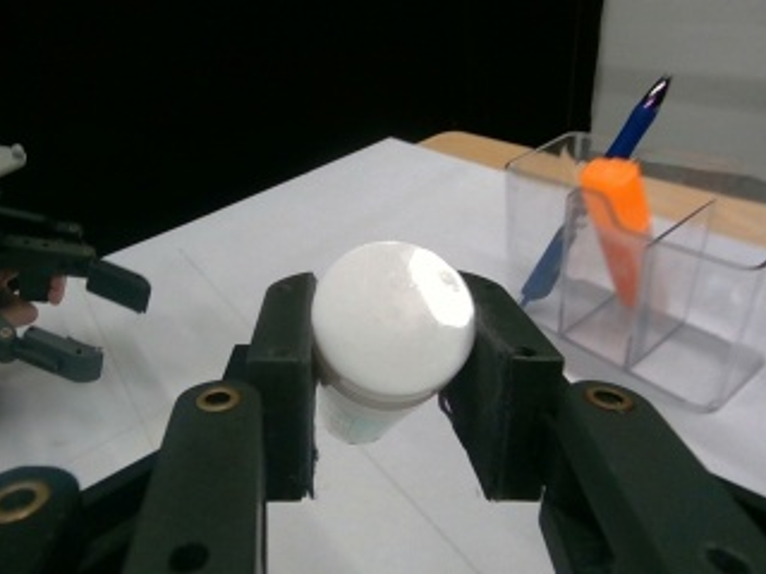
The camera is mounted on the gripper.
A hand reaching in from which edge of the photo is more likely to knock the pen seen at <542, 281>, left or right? right
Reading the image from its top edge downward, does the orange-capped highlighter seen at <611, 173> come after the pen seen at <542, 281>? no
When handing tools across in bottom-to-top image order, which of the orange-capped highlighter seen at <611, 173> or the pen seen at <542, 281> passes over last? the orange-capped highlighter
